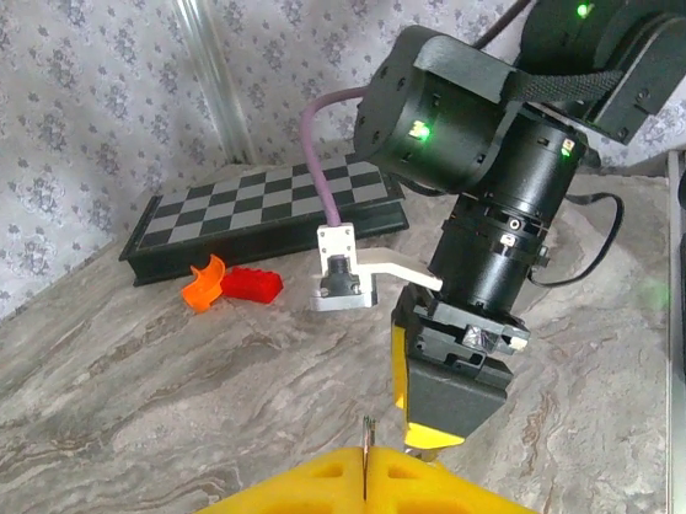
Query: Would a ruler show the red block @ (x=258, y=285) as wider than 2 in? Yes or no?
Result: No.
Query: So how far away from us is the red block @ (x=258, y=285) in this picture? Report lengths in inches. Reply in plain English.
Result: The photo places the red block @ (x=258, y=285) at a depth of 20.8 in.
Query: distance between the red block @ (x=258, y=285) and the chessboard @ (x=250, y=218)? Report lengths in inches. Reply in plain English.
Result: The straight-line distance between the red block @ (x=258, y=285) and the chessboard @ (x=250, y=218) is 4.7 in.
